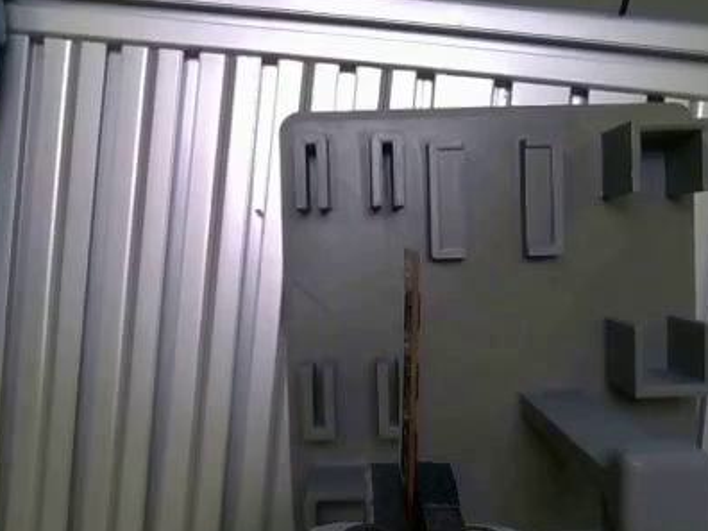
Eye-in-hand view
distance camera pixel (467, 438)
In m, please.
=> 0.357 m or so.
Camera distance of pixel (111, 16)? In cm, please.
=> Its depth is about 35.7 cm.
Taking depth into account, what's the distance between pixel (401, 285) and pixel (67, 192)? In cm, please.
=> approx 17.7 cm
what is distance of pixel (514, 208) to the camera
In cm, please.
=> It's about 35.1 cm away.
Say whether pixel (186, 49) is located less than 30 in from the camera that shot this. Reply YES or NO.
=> YES
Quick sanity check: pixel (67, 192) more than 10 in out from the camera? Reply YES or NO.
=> YES
